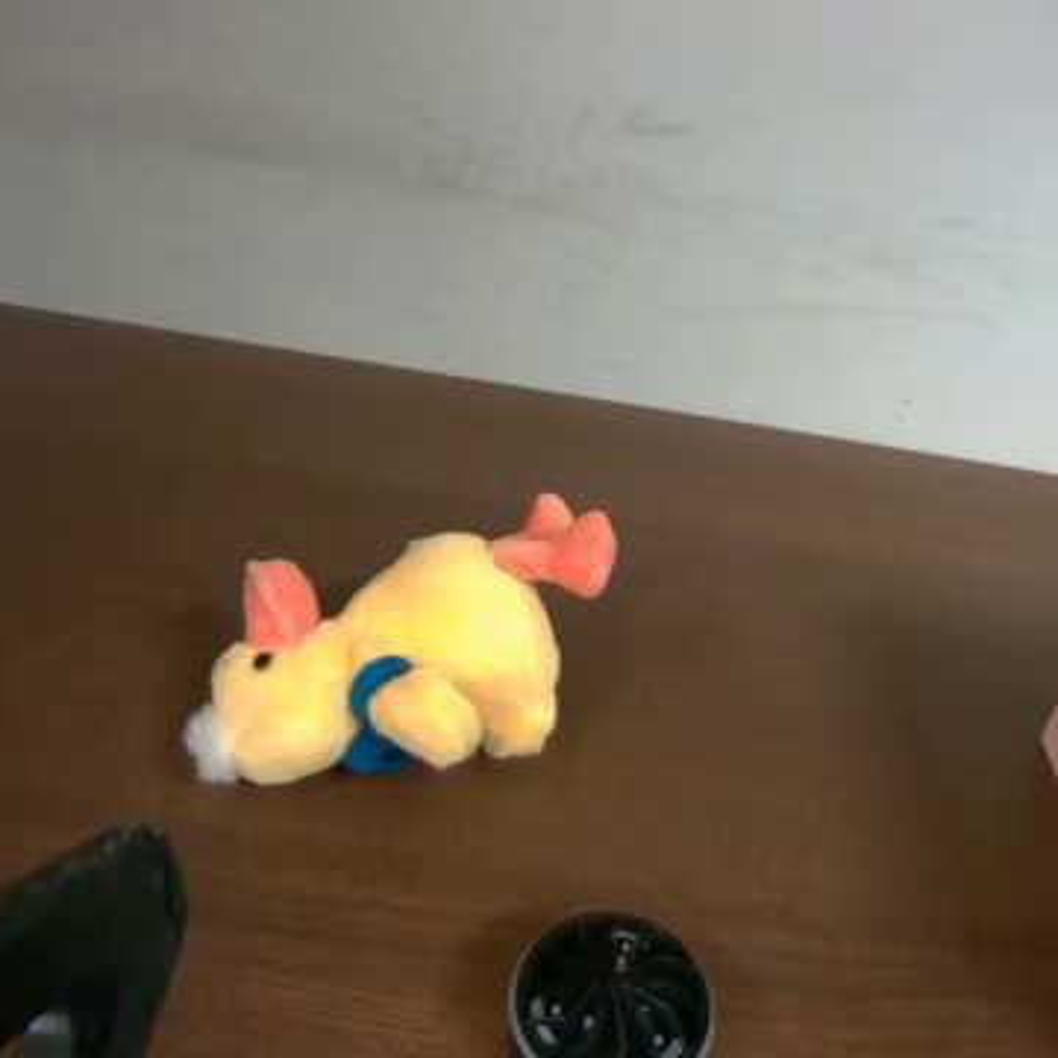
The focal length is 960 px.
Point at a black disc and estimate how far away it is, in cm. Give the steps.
Location: (612, 997)
Opposite edges: (512, 984), (706, 984)
Apparent size = 706 − 512 = 194 px
Real size ≈ 4.9 cm
Distance = focal length × real size / apparent size = 960 × 4.9 / 194 = 24.2 cm
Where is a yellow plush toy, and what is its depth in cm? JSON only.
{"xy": [377, 689], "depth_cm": 29.2}
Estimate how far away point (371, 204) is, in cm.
57.9
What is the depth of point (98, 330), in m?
0.610
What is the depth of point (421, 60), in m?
0.538
